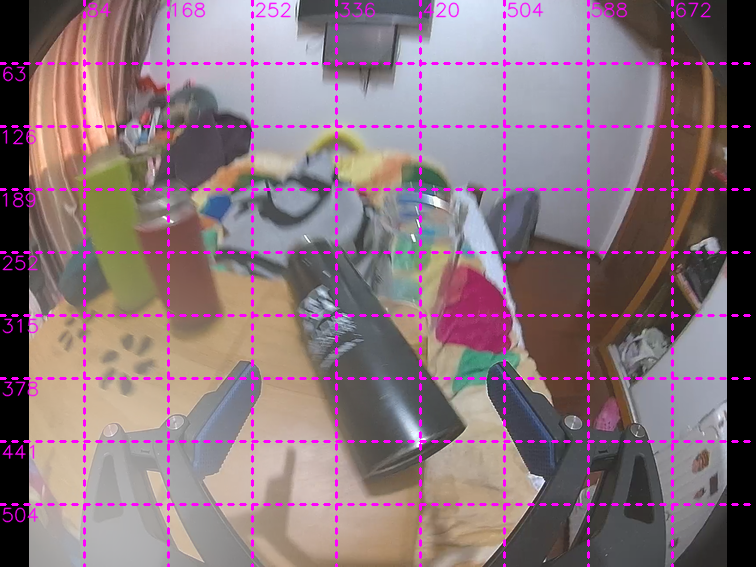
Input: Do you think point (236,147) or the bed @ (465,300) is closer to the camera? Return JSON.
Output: {"answer": "bed @ (465,300)"}
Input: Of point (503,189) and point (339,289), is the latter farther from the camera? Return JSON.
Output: {"answer": false}
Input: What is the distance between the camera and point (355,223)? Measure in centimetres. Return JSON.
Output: {"answer_cm": 43.0}
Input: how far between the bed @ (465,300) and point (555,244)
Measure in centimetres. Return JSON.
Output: {"answer_cm": 181.0}
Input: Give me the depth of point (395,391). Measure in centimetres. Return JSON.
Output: {"answer_cm": 12.7}
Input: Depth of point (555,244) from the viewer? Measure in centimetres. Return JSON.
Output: {"answer_cm": 167.6}
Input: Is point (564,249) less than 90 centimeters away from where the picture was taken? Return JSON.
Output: {"answer": false}
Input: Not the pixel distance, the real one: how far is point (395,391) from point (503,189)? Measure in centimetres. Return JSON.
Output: {"answer_cm": 175.9}
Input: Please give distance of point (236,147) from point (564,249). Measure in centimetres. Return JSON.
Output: {"answer_cm": 219.0}
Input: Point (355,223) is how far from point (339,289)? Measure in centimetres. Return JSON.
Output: {"answer_cm": 27.3}
